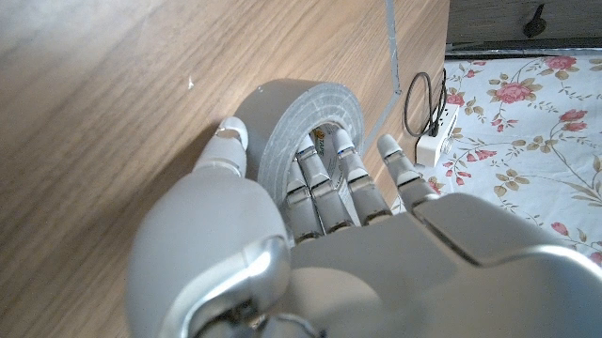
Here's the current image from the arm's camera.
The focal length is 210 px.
**Distance of the tape roll near (306, 122) from the lens, in m?**
0.119 m

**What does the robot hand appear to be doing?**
Grasping a roll of tape

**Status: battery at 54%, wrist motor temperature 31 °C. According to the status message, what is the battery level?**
The battery is at 54%.

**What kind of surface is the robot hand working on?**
A brown wood-grain surface

**Is point (55, 74) nearer the camera than point (483, 115), or is it the reverse?**
point (55, 74)

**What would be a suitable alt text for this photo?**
A silver robotic hand grips a roll of grey tape on a wood-grain surface, with floral fabric nearby.

